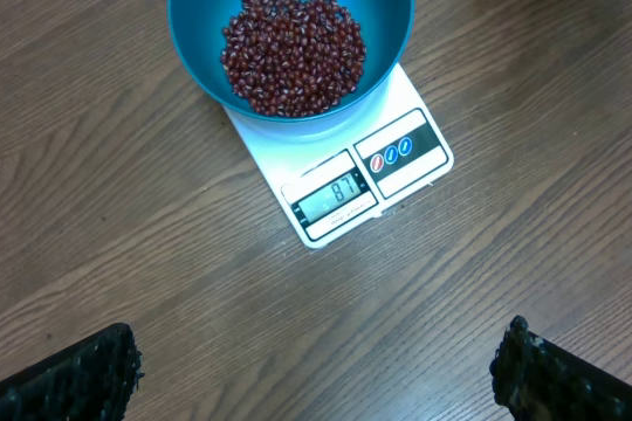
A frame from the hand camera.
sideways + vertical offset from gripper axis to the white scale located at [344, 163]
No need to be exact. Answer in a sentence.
It's 0.02 metres right and 0.04 metres down in the gripper's frame.
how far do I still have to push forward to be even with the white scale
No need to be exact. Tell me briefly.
Still 0.25 metres.
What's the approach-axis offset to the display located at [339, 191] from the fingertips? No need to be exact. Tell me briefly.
About 0.24 metres.
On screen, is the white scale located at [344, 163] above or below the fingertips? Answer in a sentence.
In the camera image, the white scale located at [344, 163] is above the fingertips.
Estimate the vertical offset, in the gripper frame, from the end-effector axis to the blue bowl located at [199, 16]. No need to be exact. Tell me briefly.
0.08 metres up relative to the gripper axis.
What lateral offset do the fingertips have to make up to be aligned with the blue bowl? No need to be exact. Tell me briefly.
0.10 metres left, more or less.
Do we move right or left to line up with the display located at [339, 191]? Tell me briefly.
Right!
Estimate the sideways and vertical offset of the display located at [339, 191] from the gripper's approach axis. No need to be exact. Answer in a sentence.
To center the display located at [339, 191] on the tool axis, the gripper moves 0.01 metres right and 0.06 metres down.
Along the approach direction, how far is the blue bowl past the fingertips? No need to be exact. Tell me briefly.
Roughly 0.25 metres.
